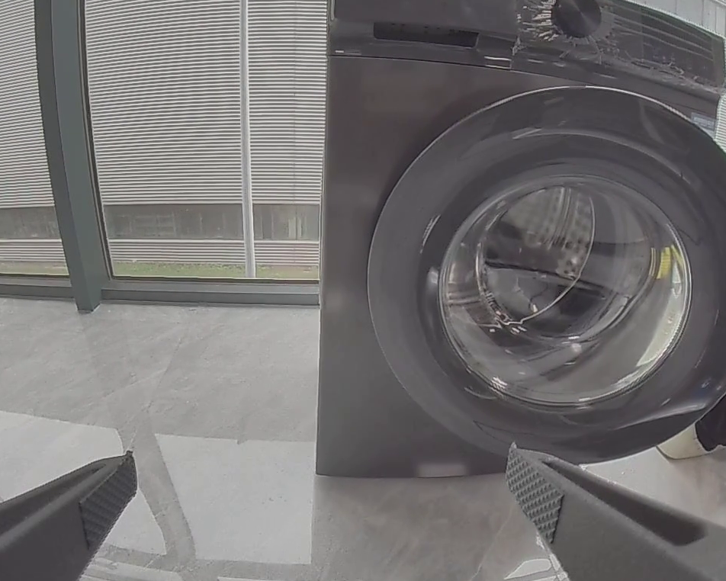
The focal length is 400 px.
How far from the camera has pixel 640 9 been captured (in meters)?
0.39

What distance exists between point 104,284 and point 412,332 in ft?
3.90

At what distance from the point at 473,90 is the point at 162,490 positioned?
82.6 cm

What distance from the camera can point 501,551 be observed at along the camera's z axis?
617 millimetres

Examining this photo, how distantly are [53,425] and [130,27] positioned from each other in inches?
44.54

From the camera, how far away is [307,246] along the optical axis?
130.5cm

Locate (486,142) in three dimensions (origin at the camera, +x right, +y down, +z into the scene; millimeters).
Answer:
(150, -172, 447)

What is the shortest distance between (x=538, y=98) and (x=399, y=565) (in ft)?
2.34

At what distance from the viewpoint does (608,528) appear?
0.07 metres

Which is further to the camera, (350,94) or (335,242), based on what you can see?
(335,242)

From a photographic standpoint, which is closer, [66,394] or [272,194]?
[66,394]

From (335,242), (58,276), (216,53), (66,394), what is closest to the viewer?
(335,242)

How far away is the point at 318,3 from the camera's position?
3.142 ft

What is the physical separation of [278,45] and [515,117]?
0.87m

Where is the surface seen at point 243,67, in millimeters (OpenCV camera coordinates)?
(-339, -655, 1020)

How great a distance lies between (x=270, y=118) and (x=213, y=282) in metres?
0.59

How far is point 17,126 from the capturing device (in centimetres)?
96.3

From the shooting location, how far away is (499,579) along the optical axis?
0.57 metres

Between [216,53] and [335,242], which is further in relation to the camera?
[216,53]

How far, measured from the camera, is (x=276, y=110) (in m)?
1.09

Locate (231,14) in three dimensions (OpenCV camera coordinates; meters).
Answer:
(-0.363, -0.795, 0.942)

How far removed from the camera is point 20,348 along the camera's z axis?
93.0cm

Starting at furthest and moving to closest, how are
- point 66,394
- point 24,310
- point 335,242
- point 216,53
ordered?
point 24,310
point 216,53
point 66,394
point 335,242
